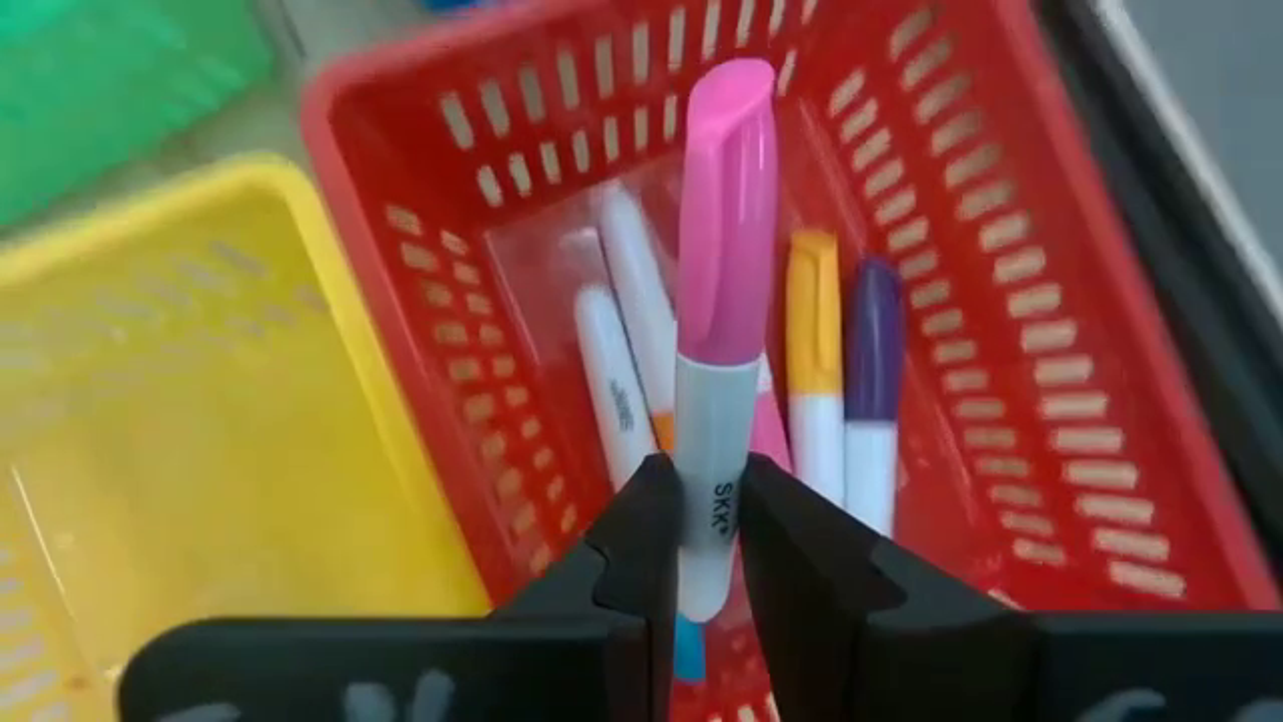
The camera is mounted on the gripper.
The location of the pink-capped marker @ (x=732, y=157): how do I move the yellow cap @ (x=812, y=291) there, using the camera's left/right, up/down and forward/back? In metres, please. Round it.
=> 0.03 left / 0.01 up / 0.07 back
Is the yellow cap @ (x=812, y=291) under 0.027 m wide?
=> yep
